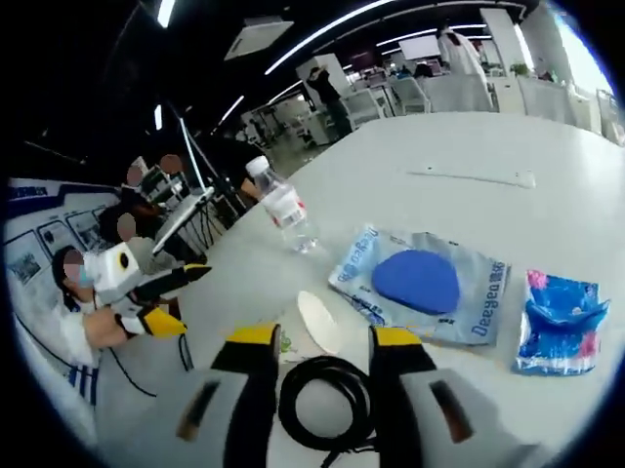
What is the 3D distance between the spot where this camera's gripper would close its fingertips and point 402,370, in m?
0.07

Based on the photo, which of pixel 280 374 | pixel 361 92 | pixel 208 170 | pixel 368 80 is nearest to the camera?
pixel 280 374

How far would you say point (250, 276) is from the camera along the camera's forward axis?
1.242 ft

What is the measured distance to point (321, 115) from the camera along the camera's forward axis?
3638 mm

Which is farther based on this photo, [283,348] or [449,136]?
[449,136]

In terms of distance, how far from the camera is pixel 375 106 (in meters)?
2.21

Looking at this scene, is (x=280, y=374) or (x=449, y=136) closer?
(x=280, y=374)

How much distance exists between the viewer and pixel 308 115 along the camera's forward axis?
381.1cm

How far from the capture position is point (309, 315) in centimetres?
18.0

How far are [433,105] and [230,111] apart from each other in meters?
5.10

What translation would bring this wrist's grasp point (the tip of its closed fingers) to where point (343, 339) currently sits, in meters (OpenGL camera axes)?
(0.013, -0.061, -0.080)

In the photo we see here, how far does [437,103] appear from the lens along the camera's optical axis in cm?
101.0

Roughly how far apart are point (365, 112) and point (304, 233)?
2.69 metres

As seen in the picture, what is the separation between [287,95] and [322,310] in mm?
5918

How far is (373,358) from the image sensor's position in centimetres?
8.2

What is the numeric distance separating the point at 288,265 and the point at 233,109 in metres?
5.65

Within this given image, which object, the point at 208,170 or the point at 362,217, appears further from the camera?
the point at 208,170

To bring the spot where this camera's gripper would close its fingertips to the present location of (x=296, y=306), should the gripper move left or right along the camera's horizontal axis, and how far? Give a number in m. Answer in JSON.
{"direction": "left", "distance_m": 0.034}

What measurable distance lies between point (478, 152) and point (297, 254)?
0.48 metres

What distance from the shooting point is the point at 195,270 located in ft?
0.90

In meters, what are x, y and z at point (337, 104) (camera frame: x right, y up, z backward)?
(0.264, 2.163, -2.856)

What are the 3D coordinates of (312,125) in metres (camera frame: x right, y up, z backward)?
(-0.197, 2.367, -3.901)

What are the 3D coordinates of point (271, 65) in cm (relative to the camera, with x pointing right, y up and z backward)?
(-128.3, 444.8, -383.3)

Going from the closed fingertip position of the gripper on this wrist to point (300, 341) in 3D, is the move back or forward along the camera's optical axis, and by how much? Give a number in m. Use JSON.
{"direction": "forward", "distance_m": 0.041}

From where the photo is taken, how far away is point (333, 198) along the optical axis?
1.532 ft

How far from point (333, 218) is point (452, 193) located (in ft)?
0.76

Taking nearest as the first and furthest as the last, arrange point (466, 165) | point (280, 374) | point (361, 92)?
point (280, 374) < point (466, 165) < point (361, 92)
